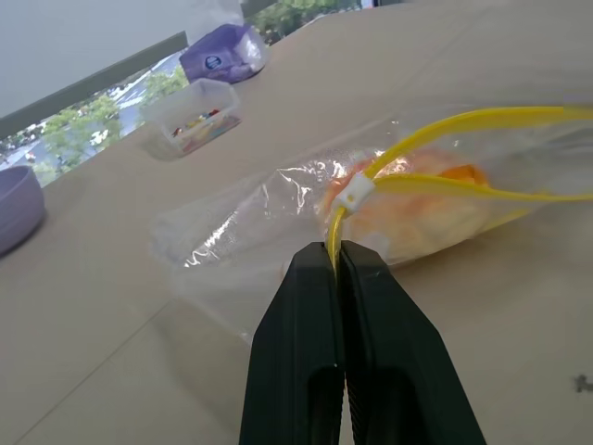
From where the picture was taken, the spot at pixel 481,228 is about 7.6 inches away.
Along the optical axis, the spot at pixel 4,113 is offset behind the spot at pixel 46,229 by 9.1 inches.
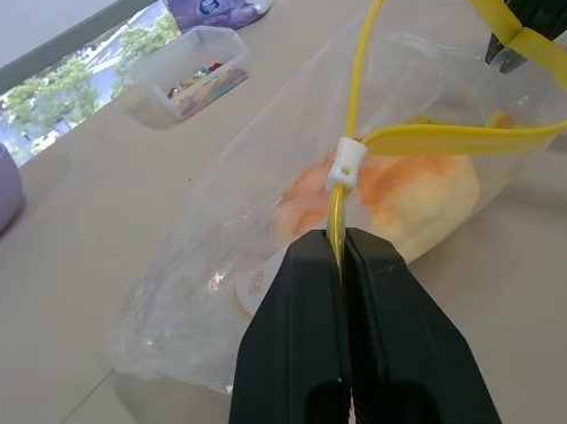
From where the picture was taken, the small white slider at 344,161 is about 3.9 inches away.
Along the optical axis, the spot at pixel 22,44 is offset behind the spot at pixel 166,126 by 8.8 inches.
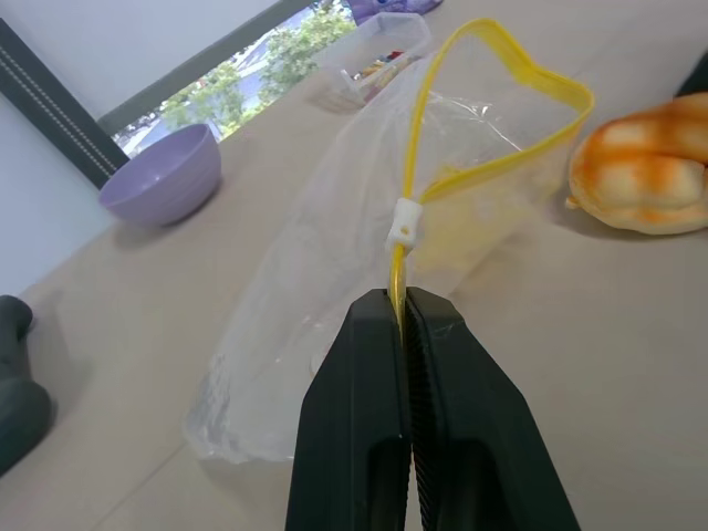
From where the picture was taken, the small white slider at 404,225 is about 4.0 inches away.
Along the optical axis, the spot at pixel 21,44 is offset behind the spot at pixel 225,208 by 4.9 inches.
